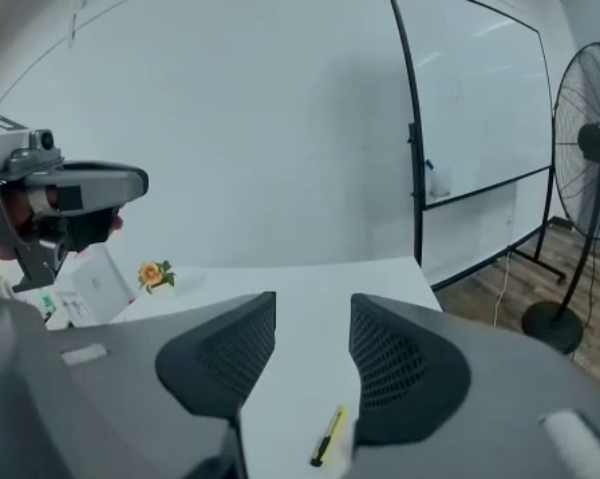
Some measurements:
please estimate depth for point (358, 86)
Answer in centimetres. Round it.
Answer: I'd estimate 71 centimetres.
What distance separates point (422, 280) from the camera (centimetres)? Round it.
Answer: Point (422, 280) sits about 46 centimetres away.
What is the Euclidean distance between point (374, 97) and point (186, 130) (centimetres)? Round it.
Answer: It's about 86 centimetres.
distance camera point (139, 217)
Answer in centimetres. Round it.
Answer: I'd say 88 centimetres.
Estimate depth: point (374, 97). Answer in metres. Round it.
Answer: Depth: 0.73 metres.
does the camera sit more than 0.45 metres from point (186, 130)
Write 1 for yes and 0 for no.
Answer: 1
